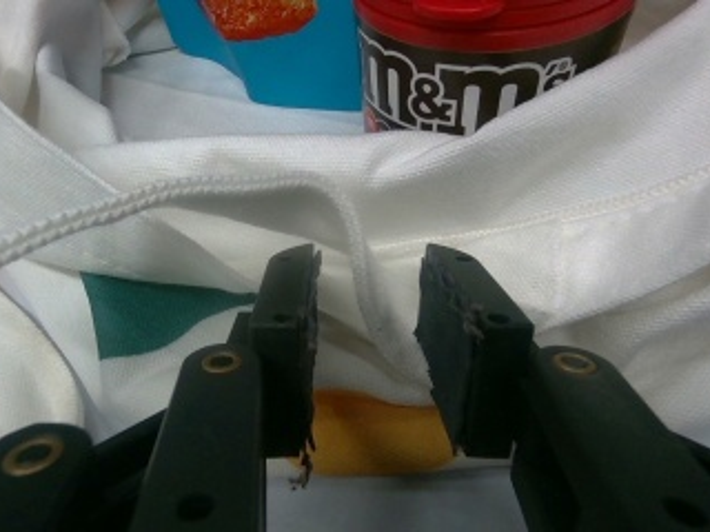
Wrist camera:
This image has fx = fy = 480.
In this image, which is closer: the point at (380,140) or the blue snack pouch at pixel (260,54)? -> point at (380,140)
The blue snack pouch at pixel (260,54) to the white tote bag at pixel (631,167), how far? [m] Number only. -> 0.135
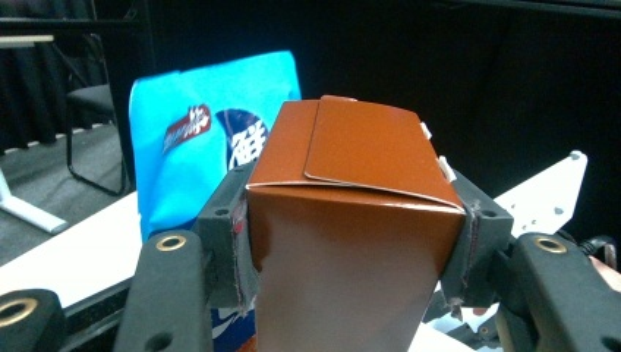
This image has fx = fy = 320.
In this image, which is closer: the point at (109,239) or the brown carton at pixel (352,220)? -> brown carton at pixel (352,220)
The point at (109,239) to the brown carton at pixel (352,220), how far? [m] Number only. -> 0.442
